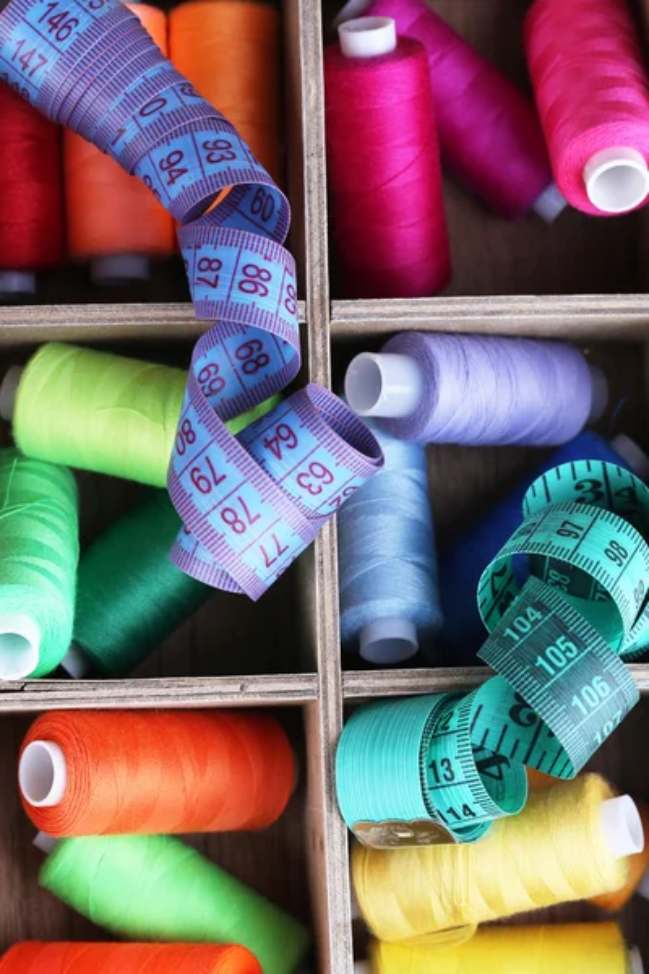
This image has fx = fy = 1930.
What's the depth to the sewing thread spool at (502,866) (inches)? 16 inches
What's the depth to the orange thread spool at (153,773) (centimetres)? 41 centimetres
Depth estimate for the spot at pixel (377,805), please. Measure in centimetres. 40 centimetres
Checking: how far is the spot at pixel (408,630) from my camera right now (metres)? 0.42 metres
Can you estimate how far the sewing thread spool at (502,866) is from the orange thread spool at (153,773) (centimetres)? 8 centimetres
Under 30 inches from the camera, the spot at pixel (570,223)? yes
